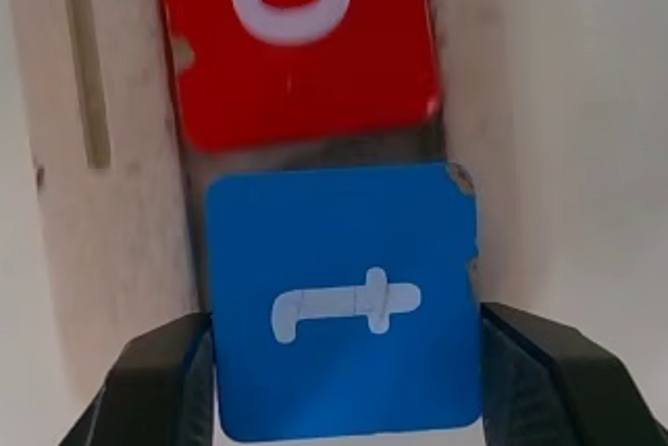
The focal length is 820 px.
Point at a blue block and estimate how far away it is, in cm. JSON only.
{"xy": [342, 290], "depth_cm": 9.4}
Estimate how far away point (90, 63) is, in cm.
10.8
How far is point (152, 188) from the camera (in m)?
0.109
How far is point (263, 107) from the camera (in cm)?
10.6
